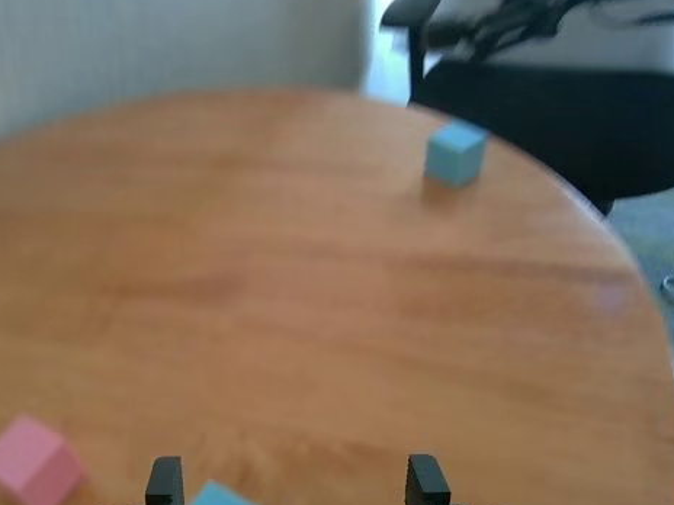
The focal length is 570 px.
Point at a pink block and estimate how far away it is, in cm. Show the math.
Position in the image: (31, 462)
Edge pixels: (0, 436), (68, 494)
Apparent size = sqrt((68 - 0)^2 + (494 - 436)^2) = 89 px
Real size: about 4.2 cm
Depth = focal length * real size / apparent size = 570 * 4.2 / 89 = 26.9 cm
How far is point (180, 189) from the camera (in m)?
0.455
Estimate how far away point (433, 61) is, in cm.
134.5
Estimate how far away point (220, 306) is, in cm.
35.6
